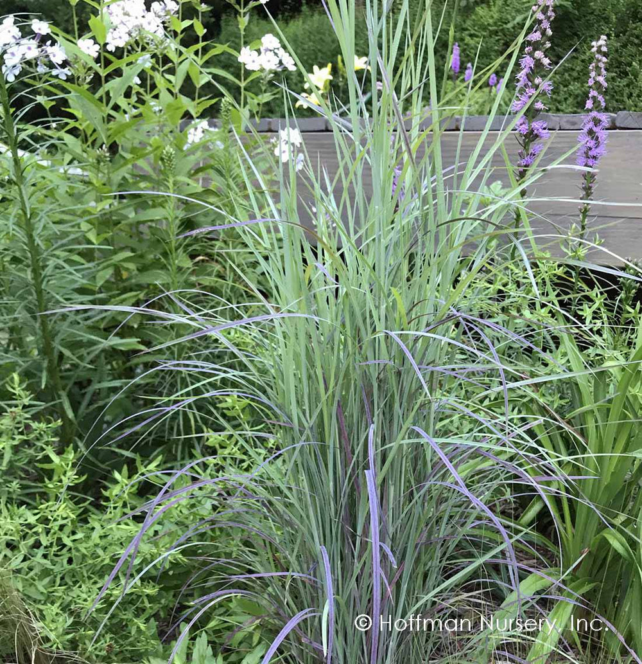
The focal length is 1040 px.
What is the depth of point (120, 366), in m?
1.89
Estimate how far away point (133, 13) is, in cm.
193.2
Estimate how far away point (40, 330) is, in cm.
168.5
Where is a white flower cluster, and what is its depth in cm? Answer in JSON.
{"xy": [267, 56], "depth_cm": 206.9}
